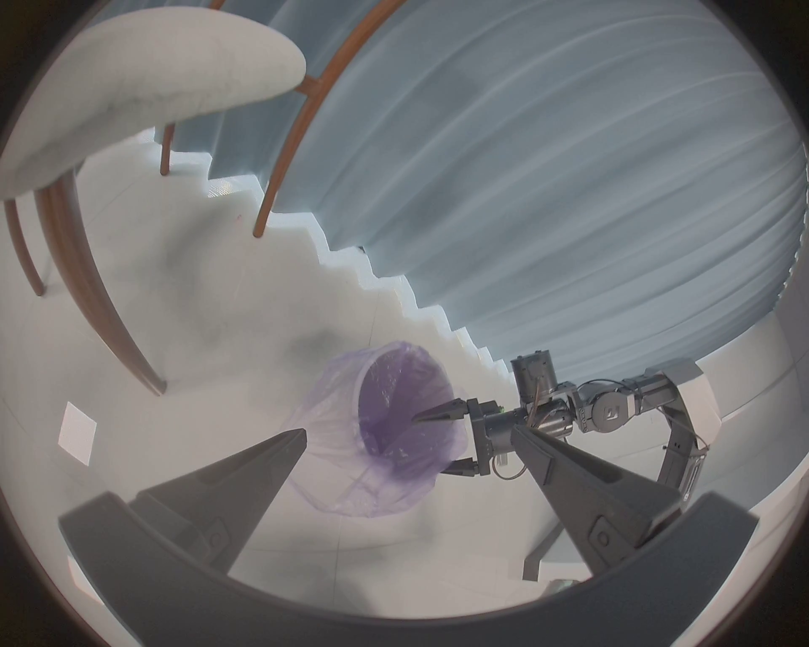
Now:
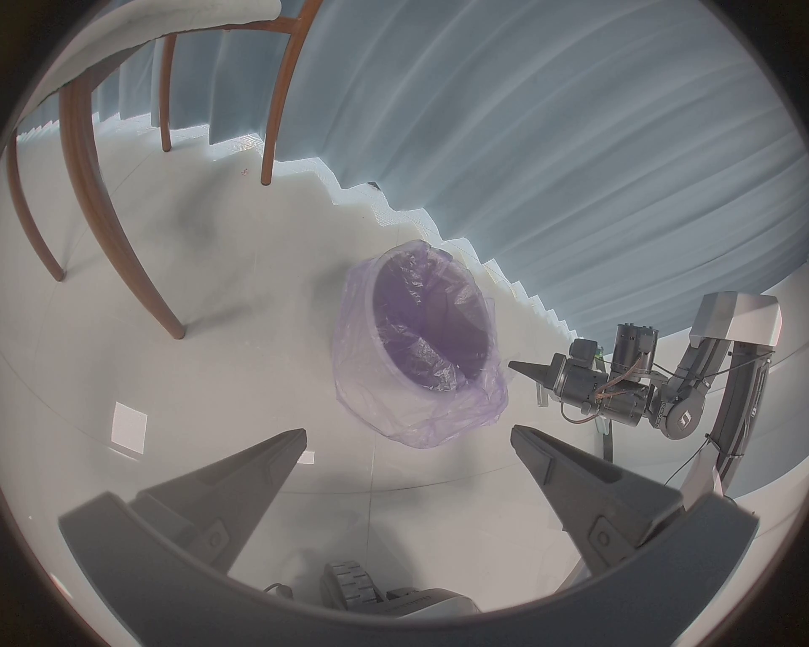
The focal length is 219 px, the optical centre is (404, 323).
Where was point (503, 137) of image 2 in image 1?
[488, 224]
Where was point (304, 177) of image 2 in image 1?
[296, 232]
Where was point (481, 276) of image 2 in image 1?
[450, 342]
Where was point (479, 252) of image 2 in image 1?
[451, 320]
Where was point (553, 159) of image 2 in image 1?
[531, 250]
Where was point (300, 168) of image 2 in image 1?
[293, 222]
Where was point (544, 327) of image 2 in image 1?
[507, 386]
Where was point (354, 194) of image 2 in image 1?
[341, 257]
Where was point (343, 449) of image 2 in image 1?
[313, 512]
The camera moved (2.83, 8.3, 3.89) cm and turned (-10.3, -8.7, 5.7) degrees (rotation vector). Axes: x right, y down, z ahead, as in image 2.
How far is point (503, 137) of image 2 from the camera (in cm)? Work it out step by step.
Same point in image 1: (488, 224)
Lens distortion: too large to triangulate
Depth by eye ~ 44.5 cm
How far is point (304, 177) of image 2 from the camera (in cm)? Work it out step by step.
Same point in image 1: (296, 232)
Lens distortion: too large to triangulate
Depth by eye ~ 53.0 cm
